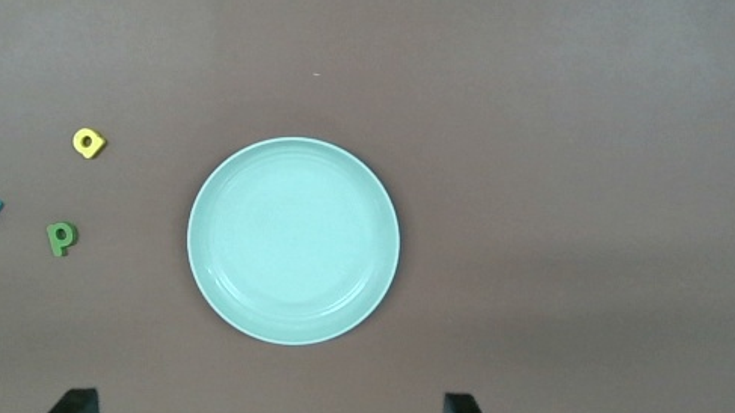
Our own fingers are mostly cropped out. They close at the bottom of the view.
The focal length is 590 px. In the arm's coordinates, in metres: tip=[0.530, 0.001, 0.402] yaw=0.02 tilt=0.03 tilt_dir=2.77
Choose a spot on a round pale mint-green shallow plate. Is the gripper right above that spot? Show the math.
Round pale mint-green shallow plate: at (292, 232)
Spot straight below the gripper: (312, 212)
Offset right in the image: about -0.019 m
Offset up in the image: about -0.021 m
Image right, in the arm's axes = (cos(yaw), sin(yaw)) = (cos(0.02), sin(0.02)) = (1.000, 0.020)
Image up, in the arm's axes = (-sin(yaw), cos(yaw)) = (-0.020, 1.000)
Move = offset right * image right + offset up * image up = -0.019 * (1.000, 0.020) + (-0.021) * (-0.020, 1.000) = (-0.019, -0.021) m
New position = tip + move = (0.530, 0.001) + (-0.019, -0.021) = (0.511, -0.020) m
Distance to move = sqrt((-0.019)^2 + (-0.021)^2) = 0.028 m
Lined up (within 0.02 m)? 0.028 >= 0.02, so no
